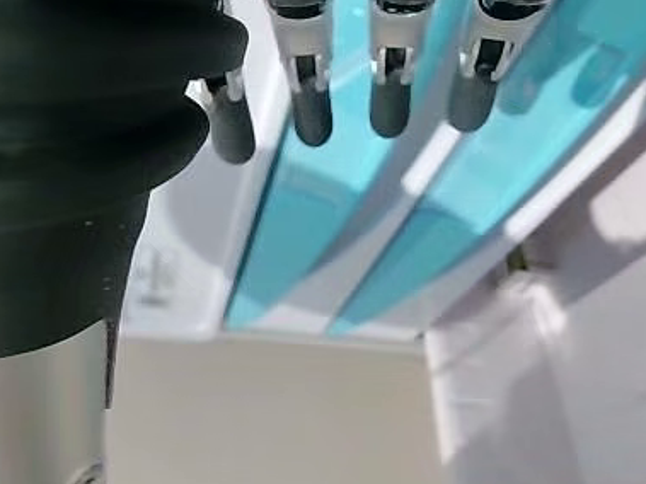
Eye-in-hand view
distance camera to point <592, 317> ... 409 mm.
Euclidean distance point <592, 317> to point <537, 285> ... 60 mm.
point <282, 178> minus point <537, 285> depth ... -145 mm.
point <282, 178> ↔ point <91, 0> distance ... 267 mm.
